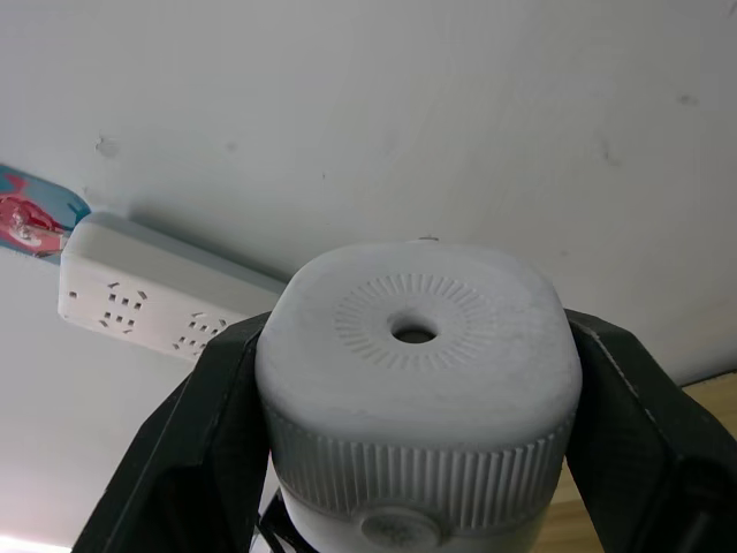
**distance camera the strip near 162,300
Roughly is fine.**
About 231 mm.

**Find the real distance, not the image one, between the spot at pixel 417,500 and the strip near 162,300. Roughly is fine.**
About 201 mm.

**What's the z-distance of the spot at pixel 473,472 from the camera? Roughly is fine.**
About 63 mm.

